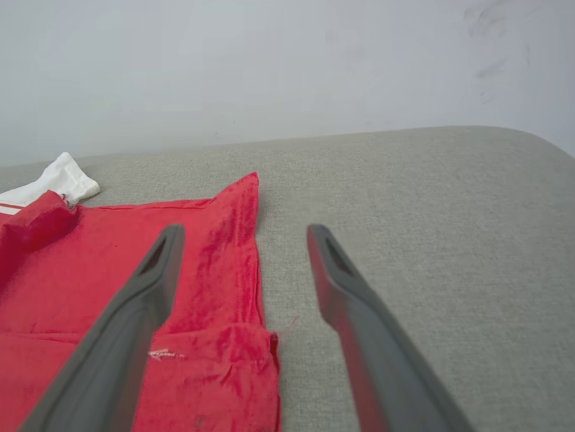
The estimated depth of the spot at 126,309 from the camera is 6.9cm.
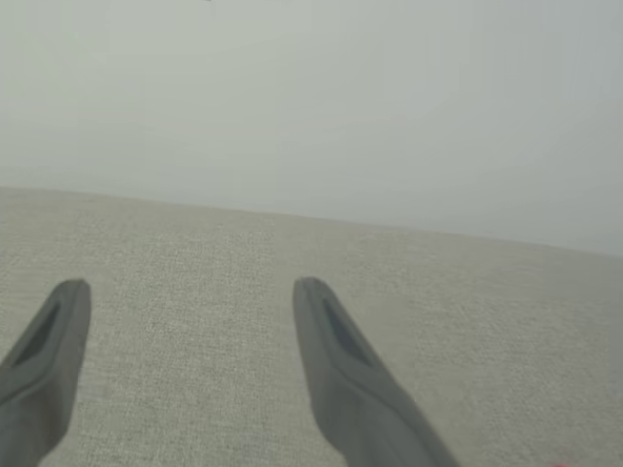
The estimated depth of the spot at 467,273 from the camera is 41.9cm.
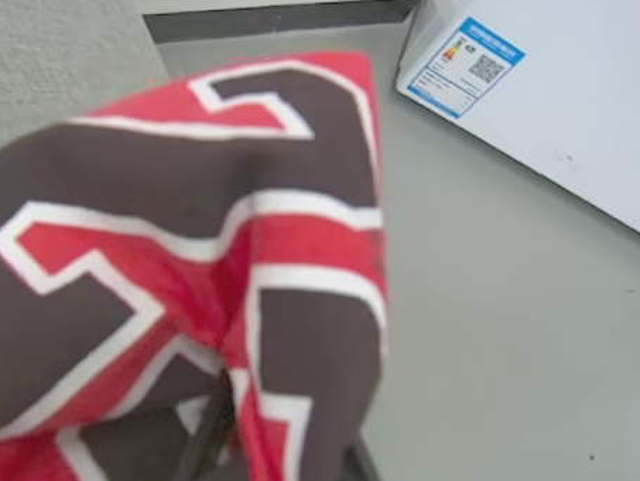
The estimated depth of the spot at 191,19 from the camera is 68.0cm.
